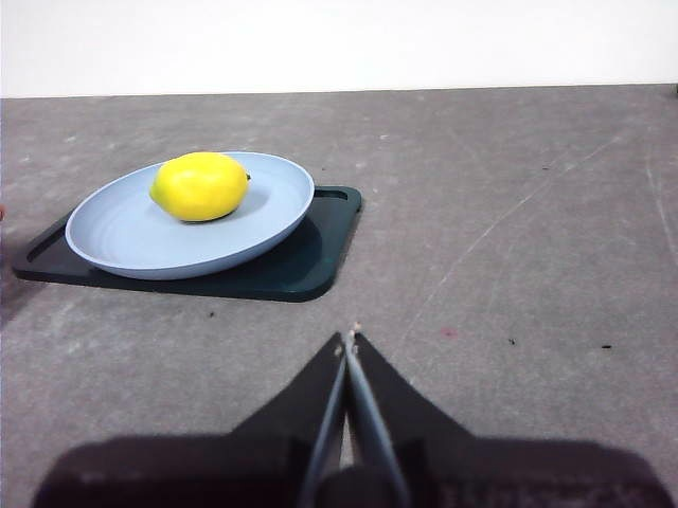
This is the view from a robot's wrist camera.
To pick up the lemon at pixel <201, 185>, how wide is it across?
Roughly 7.6 centimeters.

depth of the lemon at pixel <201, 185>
Roughly 38.2 centimeters.

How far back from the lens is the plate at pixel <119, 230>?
Roughly 40.7 centimeters.

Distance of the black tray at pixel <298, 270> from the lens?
Roughly 35.0 centimeters.

